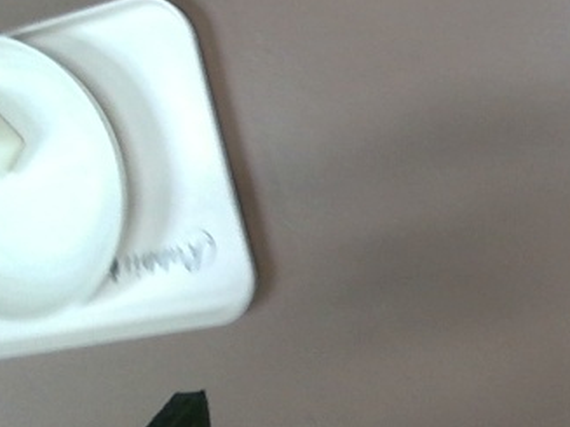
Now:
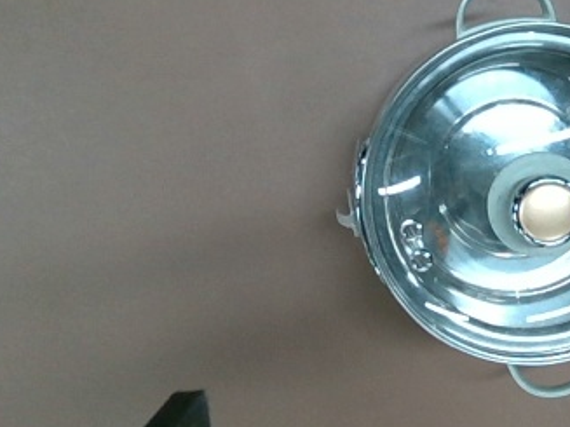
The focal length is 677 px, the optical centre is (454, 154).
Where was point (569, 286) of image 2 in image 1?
out of view
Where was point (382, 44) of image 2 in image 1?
out of view
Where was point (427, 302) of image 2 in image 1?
out of view
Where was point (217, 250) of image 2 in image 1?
out of view
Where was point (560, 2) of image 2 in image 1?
out of view
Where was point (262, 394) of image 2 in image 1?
out of view
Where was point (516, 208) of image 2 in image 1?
out of view
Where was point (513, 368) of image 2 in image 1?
out of view
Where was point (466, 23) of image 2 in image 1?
out of view
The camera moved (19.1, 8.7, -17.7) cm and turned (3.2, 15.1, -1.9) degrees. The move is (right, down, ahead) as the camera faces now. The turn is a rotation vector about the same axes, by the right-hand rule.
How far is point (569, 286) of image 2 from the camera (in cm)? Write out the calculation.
In image 1: out of view, so can't triangulate
Depth: about 53.0 cm
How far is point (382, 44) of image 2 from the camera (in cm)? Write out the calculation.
In image 1: out of view, so can't triangulate
Depth: about 57.9 cm
